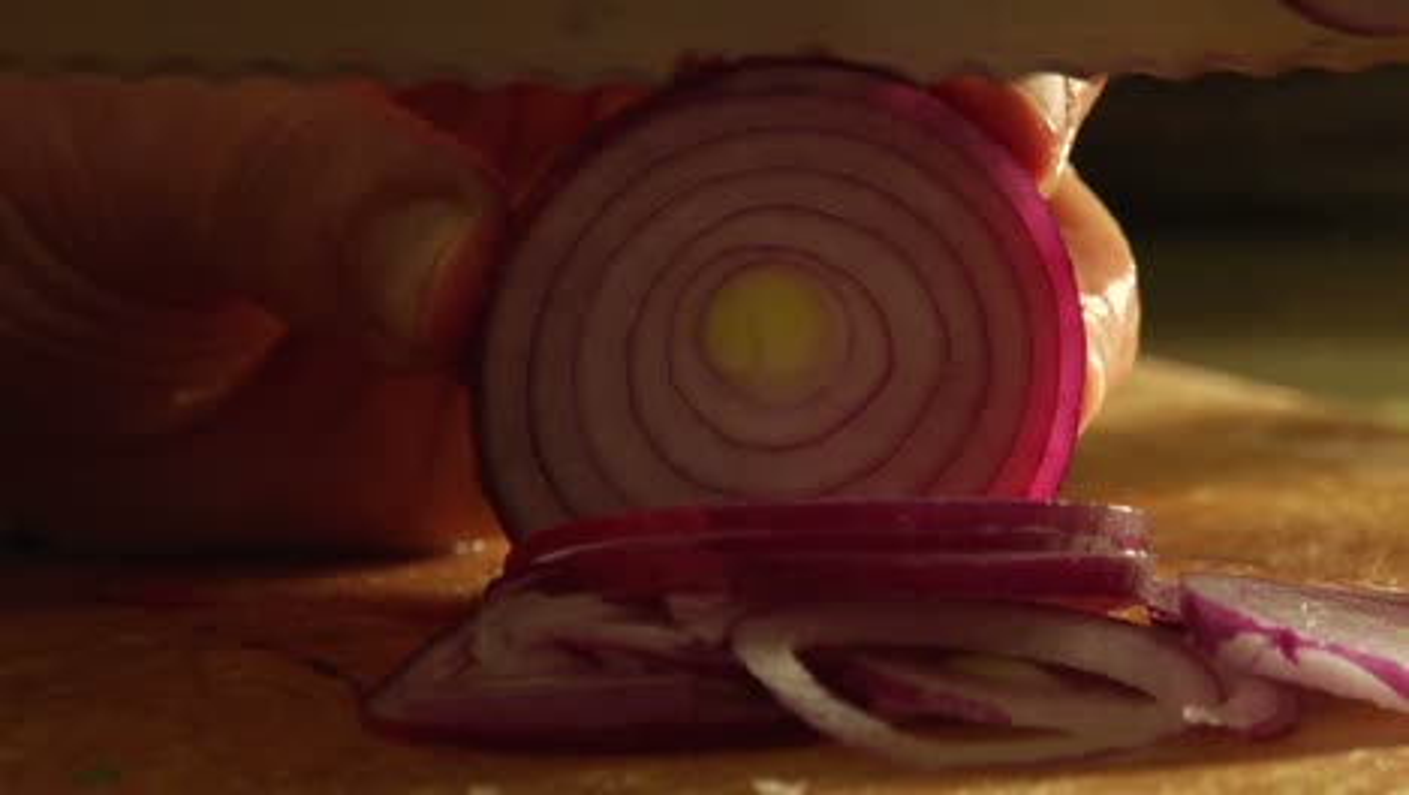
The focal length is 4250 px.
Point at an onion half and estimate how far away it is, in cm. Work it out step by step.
Pixel: (778, 311)
Endpoints: (483, 347), (1067, 269)
Apparent span = √((1067 − 483)² + (347 − 269)²) = 589 px
Actual span ≈ 7.0 cm
Depth = focal length × actual span / apparent span = 4250 × 7.0 / 589 = 50.5 cm
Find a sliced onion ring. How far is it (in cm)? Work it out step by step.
Pixel: (856, 531)
Endpoints: (513, 549), (1139, 525)
Apparent span = √((1139 − 513)² + (549 − 525)²) = 626 px
Actual span ≈ 6.9 cm
Depth = focal length × actual span / apparent span = 4250 × 6.9 / 626 = 46.8 cm
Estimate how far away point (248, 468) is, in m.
0.556
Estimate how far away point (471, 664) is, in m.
0.461
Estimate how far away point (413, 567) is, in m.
0.551
